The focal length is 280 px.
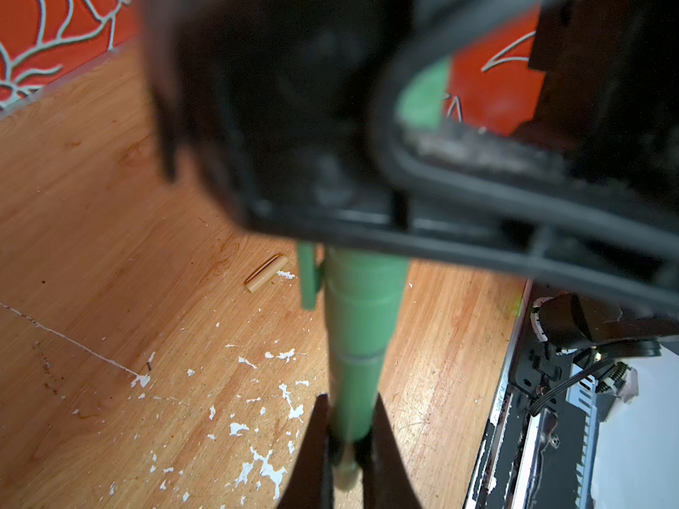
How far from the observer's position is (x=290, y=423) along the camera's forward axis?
11.96 inches

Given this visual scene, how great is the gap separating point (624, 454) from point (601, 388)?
6.9cm

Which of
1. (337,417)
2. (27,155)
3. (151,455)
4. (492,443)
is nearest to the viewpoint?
(337,417)

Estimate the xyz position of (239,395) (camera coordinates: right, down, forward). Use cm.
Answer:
(-10.5, 13.9, 30.5)

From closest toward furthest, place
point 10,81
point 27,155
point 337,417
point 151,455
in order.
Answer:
point 337,417 < point 151,455 < point 27,155 < point 10,81

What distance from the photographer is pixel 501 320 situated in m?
0.393

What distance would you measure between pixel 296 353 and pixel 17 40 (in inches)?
20.74

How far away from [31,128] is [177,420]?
1.318 feet

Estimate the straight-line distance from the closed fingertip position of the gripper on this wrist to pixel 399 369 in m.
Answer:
0.270

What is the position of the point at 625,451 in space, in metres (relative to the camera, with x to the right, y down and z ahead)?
(0.350, 0.226, 0.354)

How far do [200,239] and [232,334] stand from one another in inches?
4.75

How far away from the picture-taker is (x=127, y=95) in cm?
41.8

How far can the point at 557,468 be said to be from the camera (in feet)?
1.096

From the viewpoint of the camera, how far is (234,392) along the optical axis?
30.5cm

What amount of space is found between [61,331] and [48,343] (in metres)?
0.013

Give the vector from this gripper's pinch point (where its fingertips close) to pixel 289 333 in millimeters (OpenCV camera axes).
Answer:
(-59, 38, 240)

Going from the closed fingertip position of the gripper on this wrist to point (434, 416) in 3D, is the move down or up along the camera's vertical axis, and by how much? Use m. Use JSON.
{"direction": "down", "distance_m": 0.126}

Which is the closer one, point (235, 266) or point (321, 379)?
point (321, 379)

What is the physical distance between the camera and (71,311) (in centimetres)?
30.5

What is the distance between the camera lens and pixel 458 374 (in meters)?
0.355

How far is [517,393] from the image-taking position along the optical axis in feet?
1.185

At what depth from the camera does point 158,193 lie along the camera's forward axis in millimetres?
370

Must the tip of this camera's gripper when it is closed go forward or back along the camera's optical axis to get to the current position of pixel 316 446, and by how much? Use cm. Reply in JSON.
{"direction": "back", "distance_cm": 2.6}

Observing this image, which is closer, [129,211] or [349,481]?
[349,481]

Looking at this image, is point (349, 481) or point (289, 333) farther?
point (289, 333)

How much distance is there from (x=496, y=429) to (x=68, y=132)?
0.648 m

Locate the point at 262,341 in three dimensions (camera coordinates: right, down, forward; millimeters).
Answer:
(-88, 92, 328)
